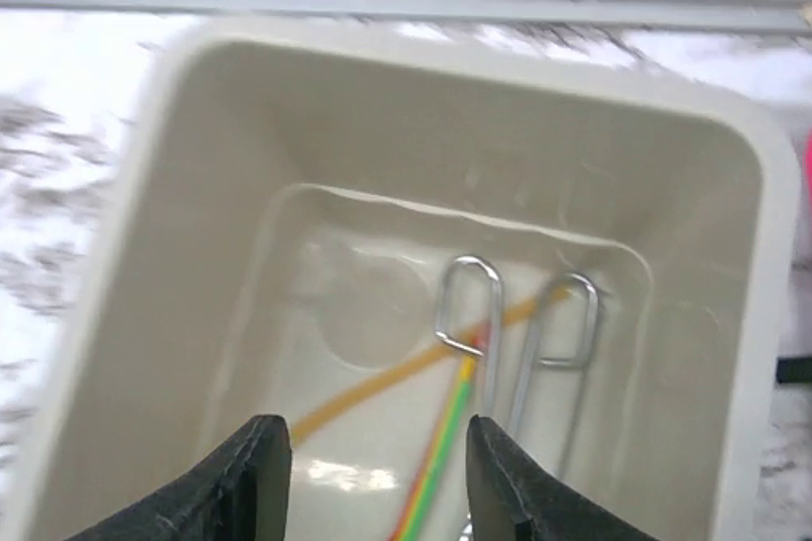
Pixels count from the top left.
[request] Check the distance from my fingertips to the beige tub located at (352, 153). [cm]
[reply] Approx. 17.4 centimetres
